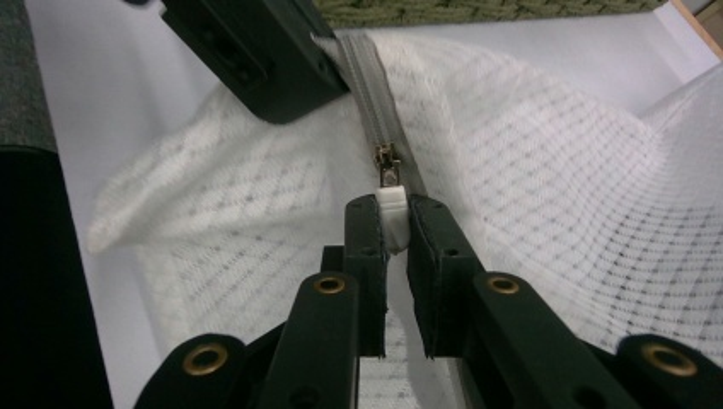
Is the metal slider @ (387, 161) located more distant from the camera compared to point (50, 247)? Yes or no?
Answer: no
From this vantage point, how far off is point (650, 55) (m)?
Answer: about 0.297 m
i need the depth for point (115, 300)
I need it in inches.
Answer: about 4.5 in
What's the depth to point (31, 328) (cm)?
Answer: about 11.0 cm
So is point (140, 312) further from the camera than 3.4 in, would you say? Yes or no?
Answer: yes
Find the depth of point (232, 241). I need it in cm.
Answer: about 13.1 cm
